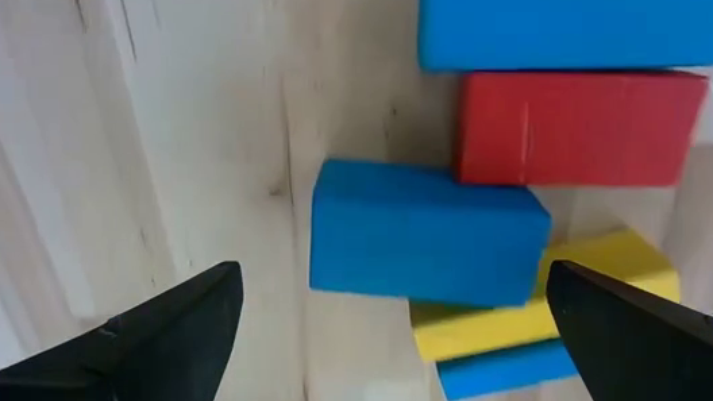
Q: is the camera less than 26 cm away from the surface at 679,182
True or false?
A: True
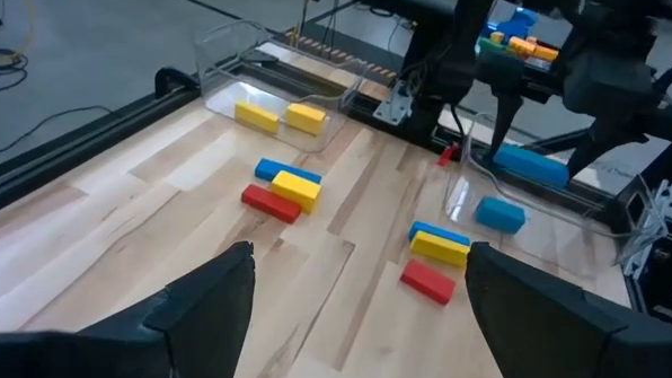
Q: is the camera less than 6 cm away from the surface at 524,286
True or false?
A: False
